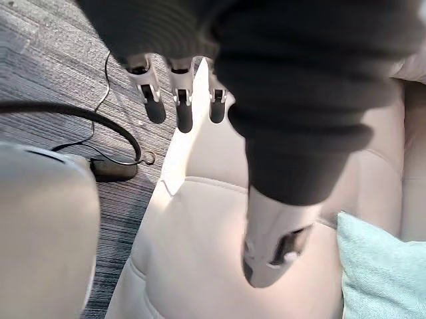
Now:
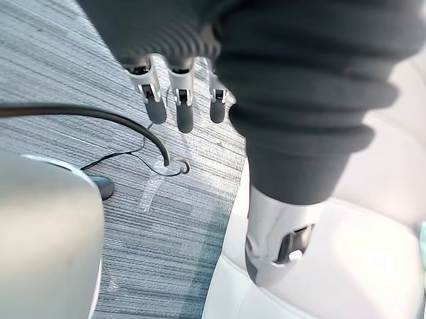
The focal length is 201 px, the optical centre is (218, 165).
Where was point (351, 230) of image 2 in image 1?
hidden
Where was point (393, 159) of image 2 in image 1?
hidden
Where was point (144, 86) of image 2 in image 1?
on the gripper
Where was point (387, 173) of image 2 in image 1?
hidden
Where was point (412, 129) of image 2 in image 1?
hidden
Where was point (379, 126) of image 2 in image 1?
hidden
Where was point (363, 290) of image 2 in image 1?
[264, 302]
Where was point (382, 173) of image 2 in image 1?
hidden
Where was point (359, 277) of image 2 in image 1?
hidden
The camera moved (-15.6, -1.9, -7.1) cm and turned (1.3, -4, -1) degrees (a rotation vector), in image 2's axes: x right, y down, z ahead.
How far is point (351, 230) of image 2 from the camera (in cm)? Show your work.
In image 1: hidden, so can't triangulate
Depth by eye: about 33.6 cm
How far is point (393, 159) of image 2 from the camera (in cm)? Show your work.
In image 1: hidden, so can't triangulate
Depth by eye: about 37.1 cm
